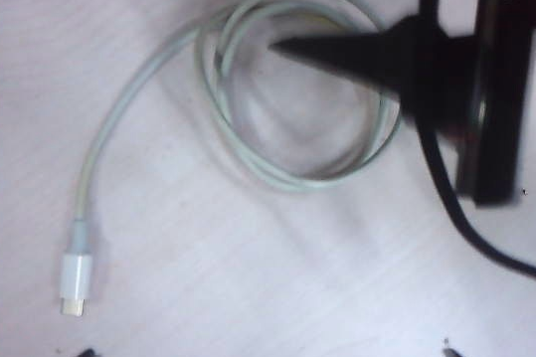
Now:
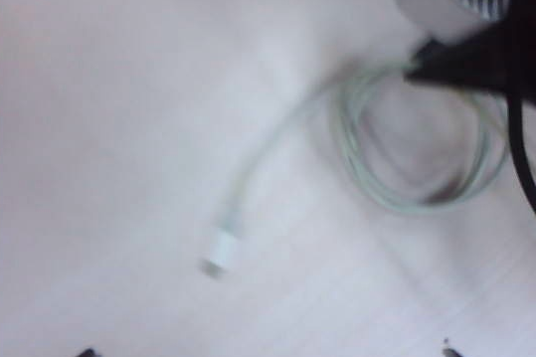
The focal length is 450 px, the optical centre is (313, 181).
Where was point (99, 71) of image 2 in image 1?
out of view
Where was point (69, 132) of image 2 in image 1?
out of view
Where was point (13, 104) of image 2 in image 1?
out of view
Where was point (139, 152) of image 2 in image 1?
out of view
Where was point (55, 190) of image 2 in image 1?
out of view
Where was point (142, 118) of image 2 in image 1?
out of view
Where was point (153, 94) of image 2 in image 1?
out of view
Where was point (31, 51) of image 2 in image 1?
out of view
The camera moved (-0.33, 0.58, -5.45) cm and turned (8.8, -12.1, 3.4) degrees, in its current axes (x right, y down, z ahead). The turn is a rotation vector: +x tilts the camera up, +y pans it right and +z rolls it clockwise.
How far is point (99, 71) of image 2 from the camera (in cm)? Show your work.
Same point in image 1: out of view, so can't triangulate
Depth by eye ≈ 22.8 cm
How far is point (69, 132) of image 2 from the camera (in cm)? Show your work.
Same point in image 1: out of view, so can't triangulate
Depth by eye ≈ 22.5 cm
